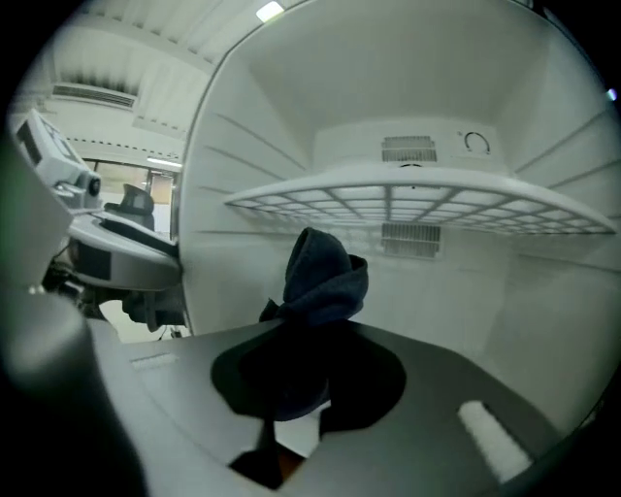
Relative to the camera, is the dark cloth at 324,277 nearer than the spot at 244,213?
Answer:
Yes.
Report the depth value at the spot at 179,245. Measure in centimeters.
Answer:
It's roughly 9.8cm from the lens.
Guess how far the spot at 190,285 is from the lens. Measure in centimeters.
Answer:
I'd estimate 10.6cm.
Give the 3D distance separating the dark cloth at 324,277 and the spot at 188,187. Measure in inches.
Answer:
Straight line: 5.2in.
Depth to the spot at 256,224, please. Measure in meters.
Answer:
The spot at 256,224 sits about 0.167m away.
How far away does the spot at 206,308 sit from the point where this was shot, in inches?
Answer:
Looks like 4.7in.
